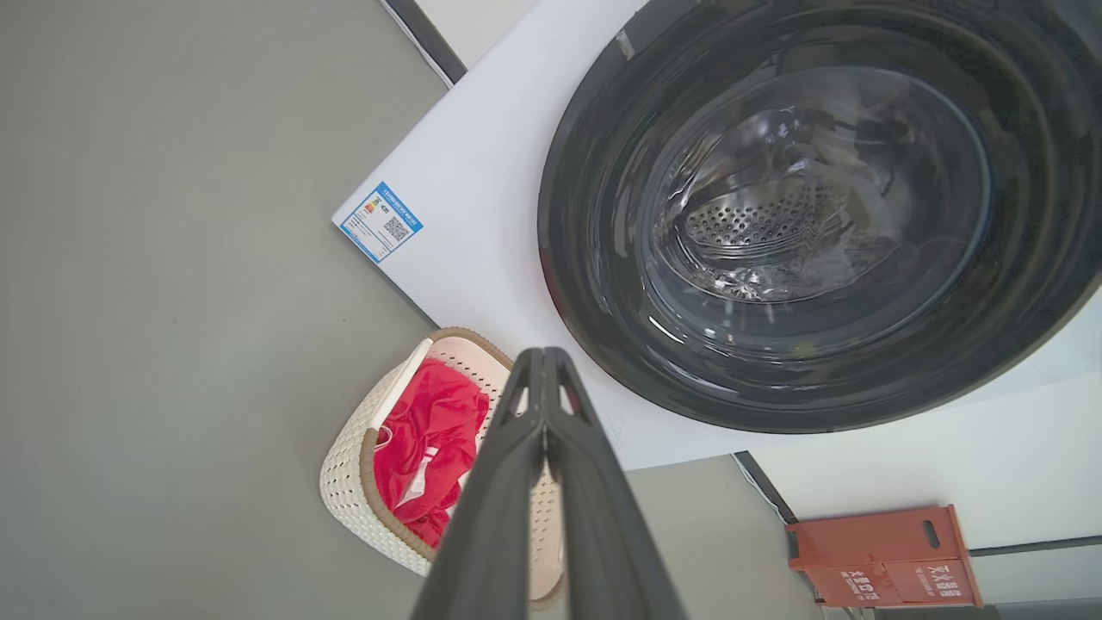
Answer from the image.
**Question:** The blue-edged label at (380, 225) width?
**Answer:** The blue-edged label at (380, 225): about 2.7 in.

